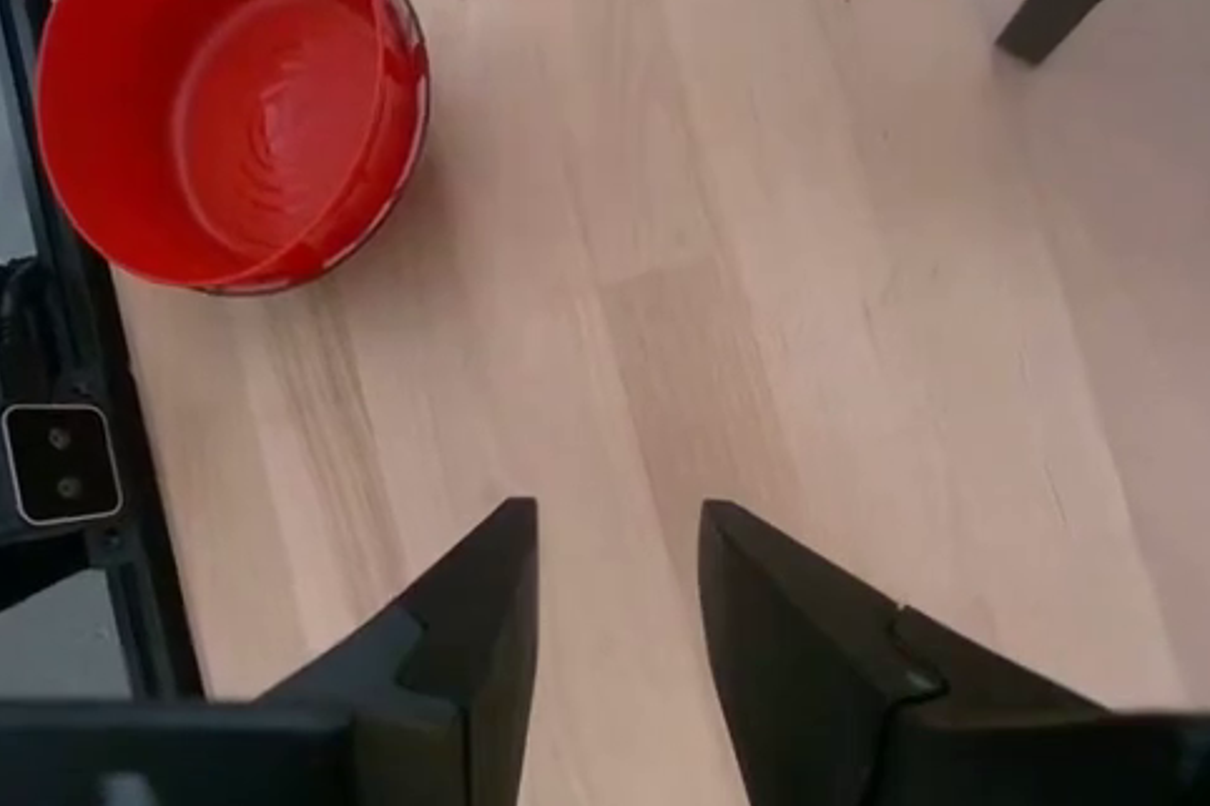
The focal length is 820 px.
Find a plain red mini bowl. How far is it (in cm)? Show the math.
Position in the image: (234, 71)
Edges: (38, 126), (422, 126)
Apparent size = 422 - 38 = 384 px
Real size ≈ 12.2 cm
Distance from the camera = focal length · real size / apparent size = 820 · 12.2 / 384 = 26.1 cm
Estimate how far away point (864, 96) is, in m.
0.275
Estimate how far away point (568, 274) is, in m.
0.294
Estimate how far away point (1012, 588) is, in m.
0.262
